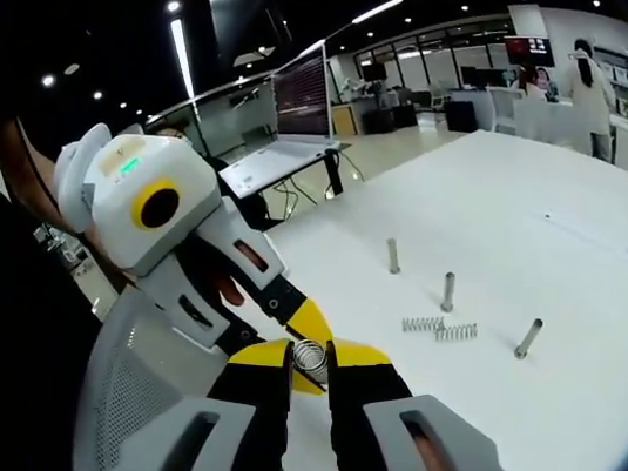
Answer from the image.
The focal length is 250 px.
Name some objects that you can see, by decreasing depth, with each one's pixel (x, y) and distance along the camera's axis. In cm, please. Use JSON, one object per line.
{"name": "wall-mounted monitor", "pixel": [375, 72], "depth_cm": 455.9}
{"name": "laptop", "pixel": [304, 128], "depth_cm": 61.8}
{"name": "metal bolt", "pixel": [446, 305], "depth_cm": 26.4}

